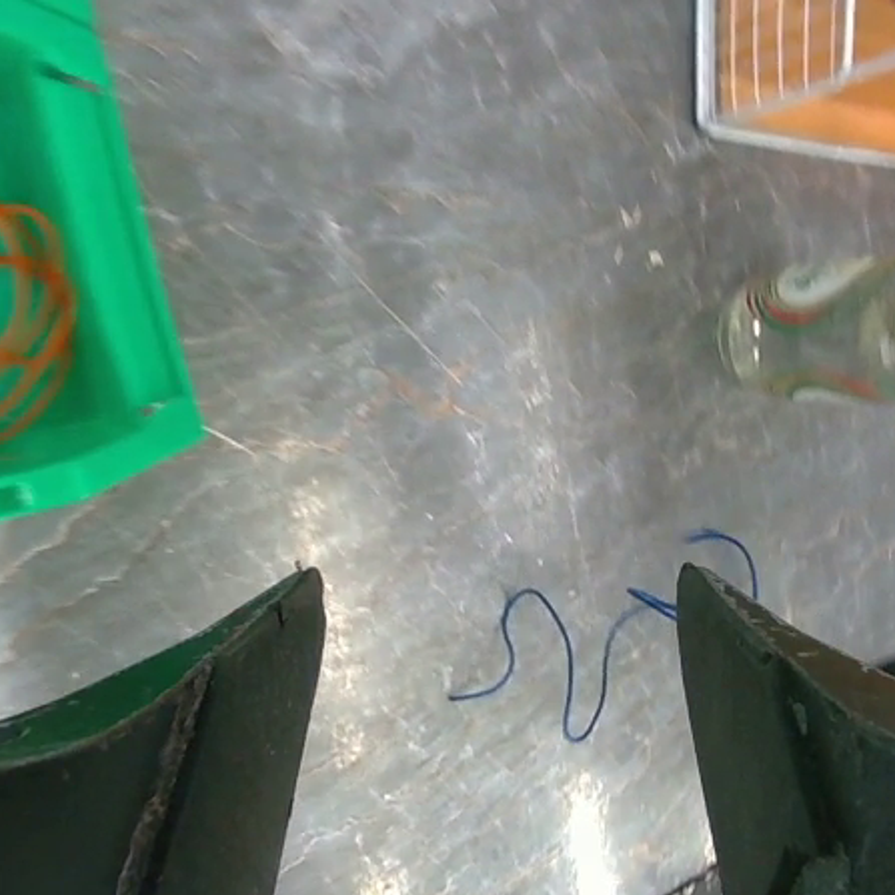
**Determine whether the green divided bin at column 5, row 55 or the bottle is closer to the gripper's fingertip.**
The green divided bin.

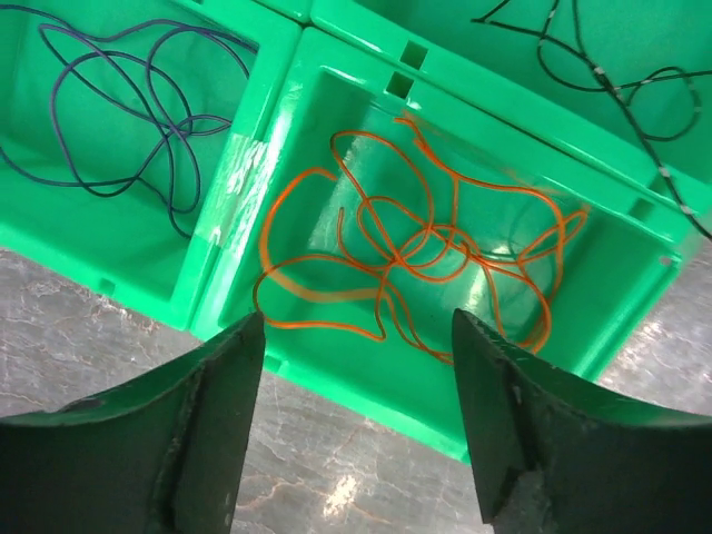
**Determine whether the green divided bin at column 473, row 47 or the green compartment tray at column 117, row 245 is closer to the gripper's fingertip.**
The green compartment tray.

